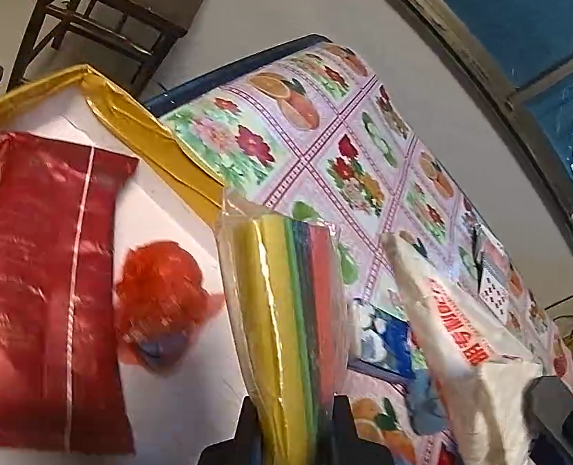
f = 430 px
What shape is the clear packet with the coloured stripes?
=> Long and narrow, roughly rectangular
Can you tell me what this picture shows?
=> A gripper holds a clear packet with yellow, green and red strips above a table with a fruit-and-flower cloth, next to a white container with yellow edges that holds red items.
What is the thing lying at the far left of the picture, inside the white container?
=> It is a flat, dark red packet.
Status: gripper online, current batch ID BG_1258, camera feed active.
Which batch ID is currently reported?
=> The current batch ID is BG_1258.
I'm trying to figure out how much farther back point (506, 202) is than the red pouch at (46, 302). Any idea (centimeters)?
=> 119.7
